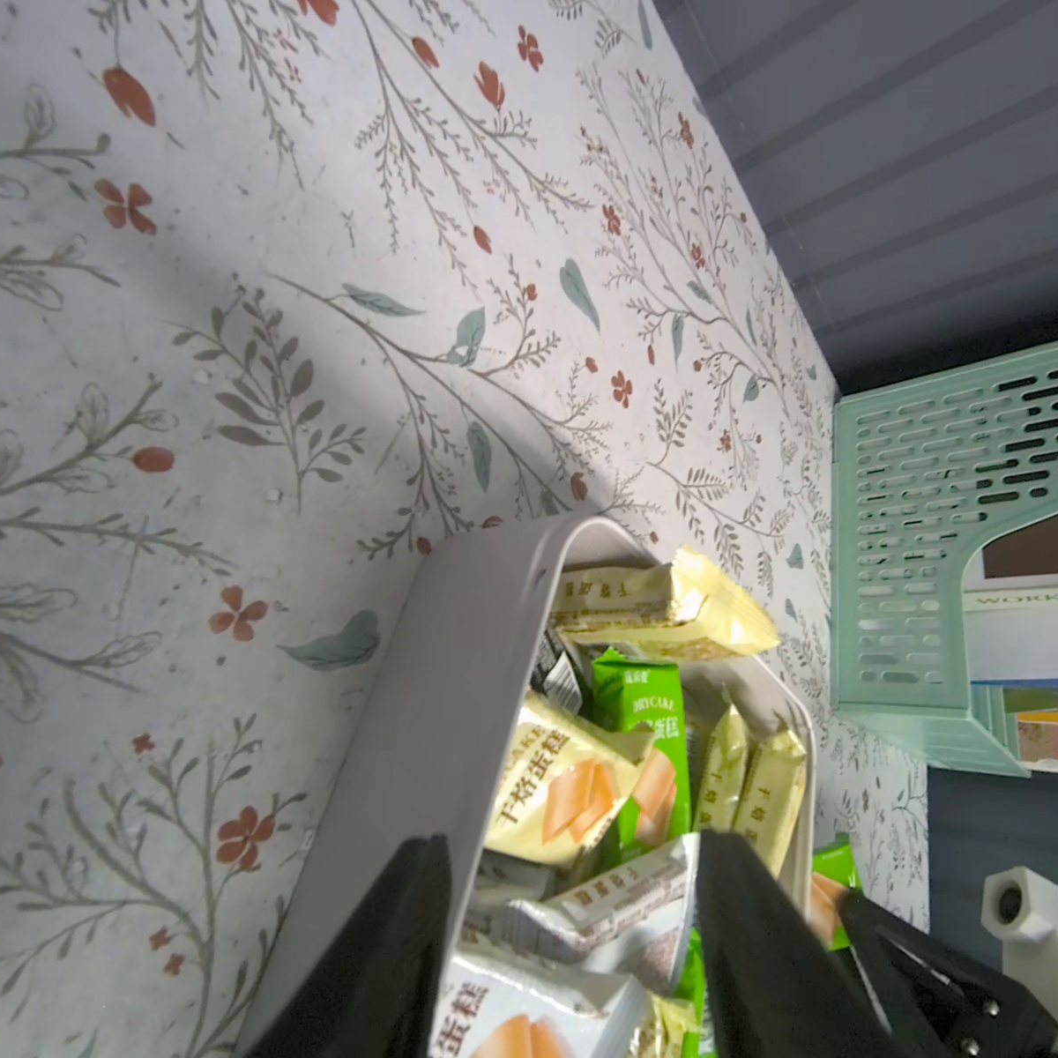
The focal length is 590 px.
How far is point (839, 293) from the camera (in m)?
0.512
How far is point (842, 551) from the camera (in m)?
0.485
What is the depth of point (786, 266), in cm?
50.4
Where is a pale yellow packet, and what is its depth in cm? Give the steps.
Location: (575, 765)
Opposite edges: (540, 862), (587, 723)
Size in the image = √((587 - 540)² + (862 - 723)²) = 147 px
Real size ≈ 4.3 cm
Distance = focal length × real size / size in the image = 590 × 4.3 / 147 = 17.3 cm
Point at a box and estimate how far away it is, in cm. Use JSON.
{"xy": [421, 765], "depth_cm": 14.2}
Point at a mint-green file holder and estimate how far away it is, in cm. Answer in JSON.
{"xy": [974, 450], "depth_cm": 44.8}
